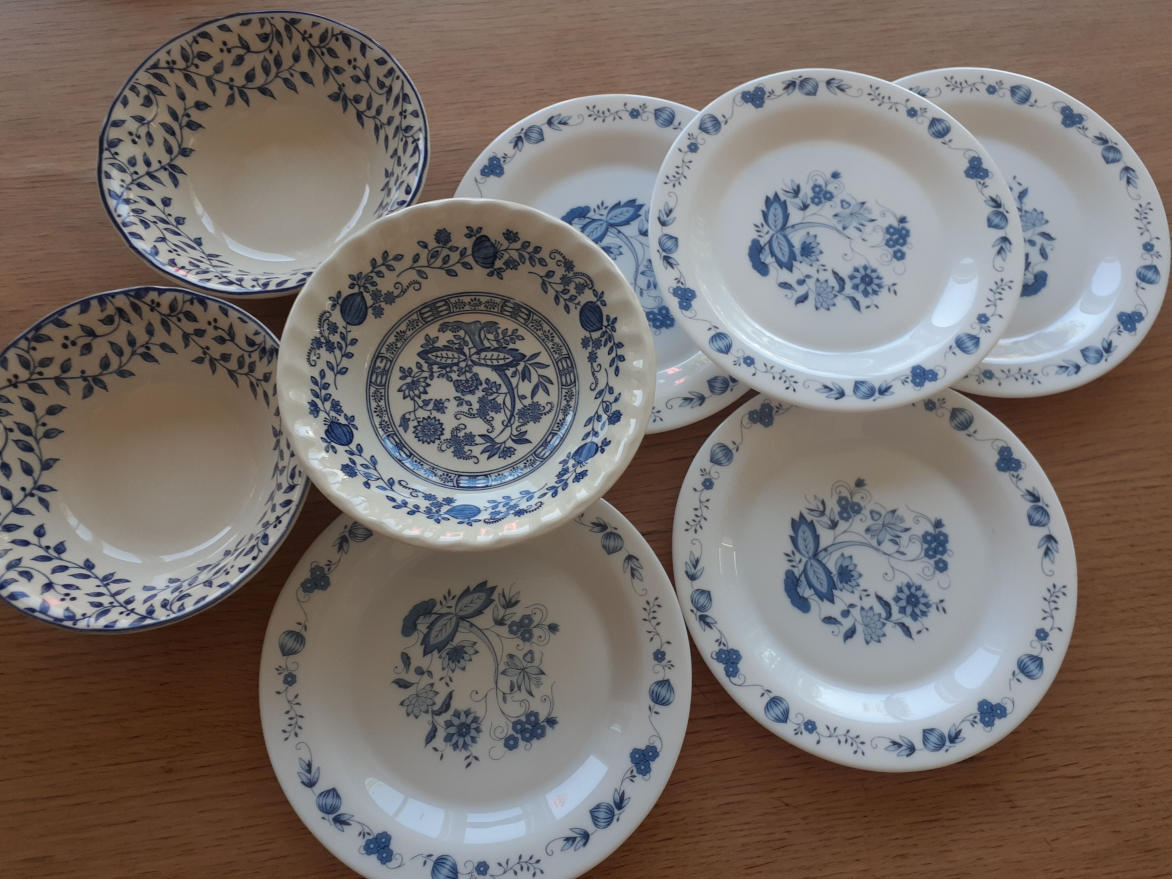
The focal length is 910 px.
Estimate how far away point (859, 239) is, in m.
0.46
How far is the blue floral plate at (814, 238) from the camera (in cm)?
47.3
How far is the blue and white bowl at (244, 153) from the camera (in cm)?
47.0
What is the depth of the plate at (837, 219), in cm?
47.3
